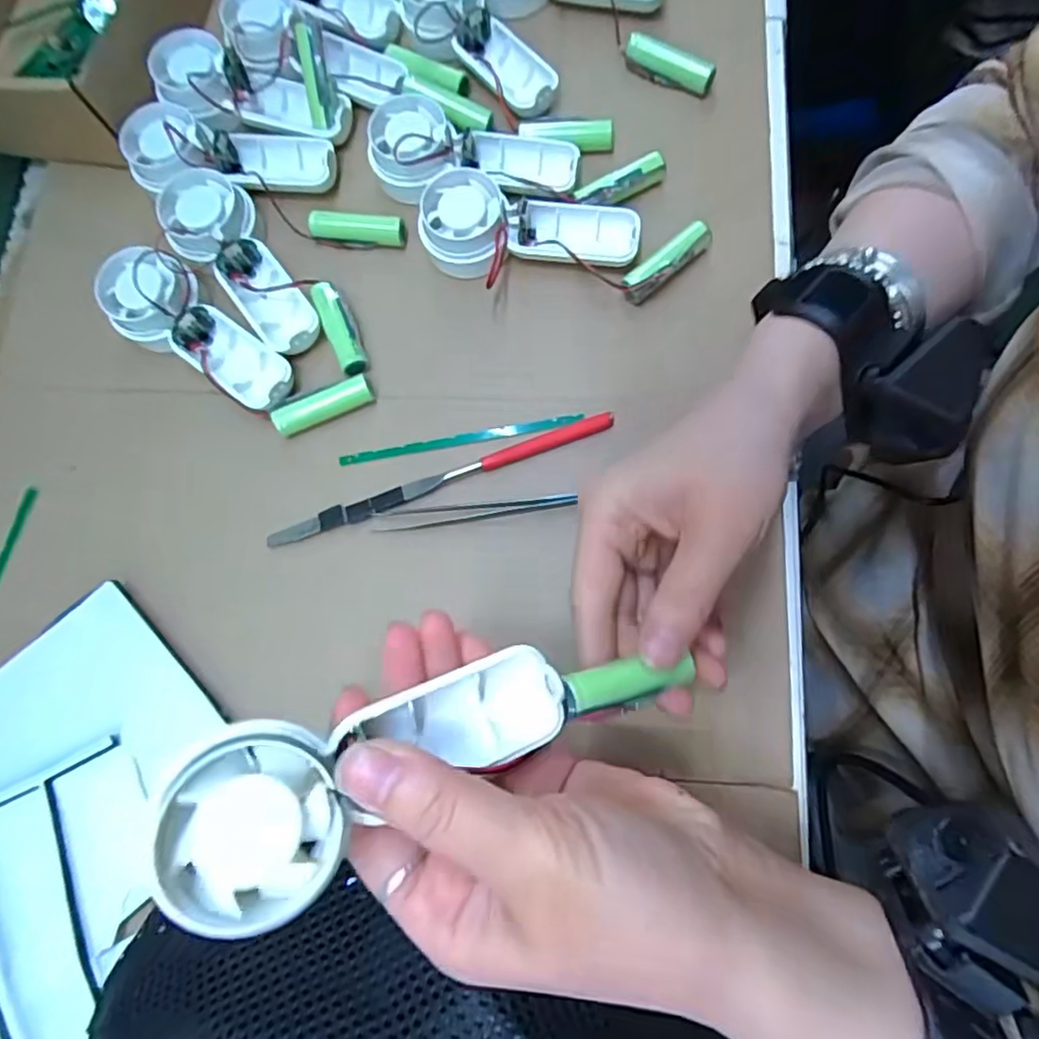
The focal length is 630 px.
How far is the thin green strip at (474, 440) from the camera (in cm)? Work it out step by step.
Edge pixels: (338, 461), (579, 420)
Real size ≈ 12.1 cm
Size in the image = √((579 − 338)² + (461 − 420)²) = 244 px
Distance from the camera = focal length × real size ÷ size in the image = 630 × 12.1 ÷ 244 = 31.2 cm
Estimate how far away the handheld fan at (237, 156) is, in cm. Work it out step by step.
Edge pixels: (119, 149), (335, 149)
Real size ≈ 11.7 cm
Size in the image = 335 − 119 = 216 px
Distance from the camera = focal length × real size ÷ size in the image = 630 × 11.7 ÷ 216 = 34.1 cm
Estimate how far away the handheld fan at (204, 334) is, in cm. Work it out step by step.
Edge pixels: (106, 259), (270, 410)
Real size ≈ 11.3 cm
Size in the image = √((270 − 106)² + (410 − 259)²) = 223 px
Distance from the camera = focal length × real size ÷ size in the image = 630 × 11.3 ÷ 223 = 31.9 cm
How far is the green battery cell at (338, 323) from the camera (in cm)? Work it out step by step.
Edge pixels: (318, 282), (360, 373)
Real size ≈ 5.2 cm
Size in the image = √((360 − 318)² + (373 − 282)²) = 100 px
Distance from the camera = focal length × real size ÷ size in the image = 630 × 5.2 ÷ 100 = 32.8 cm
